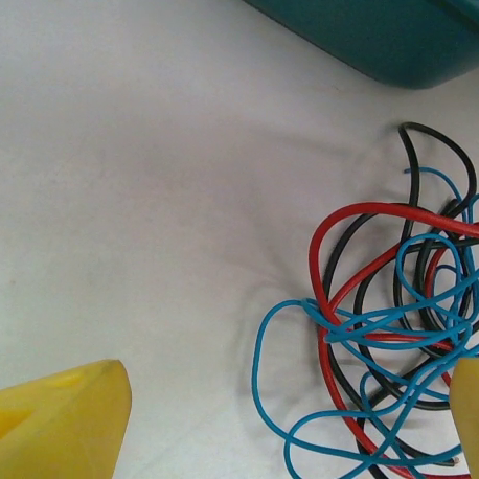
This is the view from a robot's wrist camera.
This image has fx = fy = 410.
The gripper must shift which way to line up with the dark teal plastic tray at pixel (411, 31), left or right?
Right

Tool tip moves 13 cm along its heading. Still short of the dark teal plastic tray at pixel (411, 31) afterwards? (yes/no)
No

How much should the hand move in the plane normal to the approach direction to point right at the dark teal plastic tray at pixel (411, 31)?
Right: 4.2 cm, up: 7.2 cm

